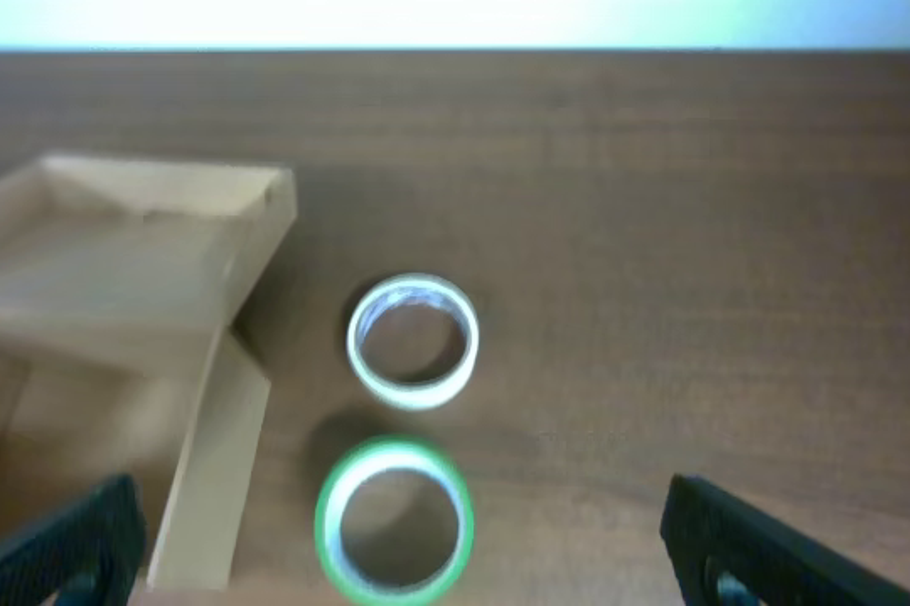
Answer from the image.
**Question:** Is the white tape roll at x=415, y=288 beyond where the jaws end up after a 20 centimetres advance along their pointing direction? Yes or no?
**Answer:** Yes

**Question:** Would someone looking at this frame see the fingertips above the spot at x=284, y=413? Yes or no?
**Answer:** No

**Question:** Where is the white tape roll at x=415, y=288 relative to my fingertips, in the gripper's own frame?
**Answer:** 0.3 centimetres right, 9.0 centimetres down, 30.3 centimetres forward

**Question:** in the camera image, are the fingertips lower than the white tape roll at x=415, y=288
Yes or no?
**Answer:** Yes

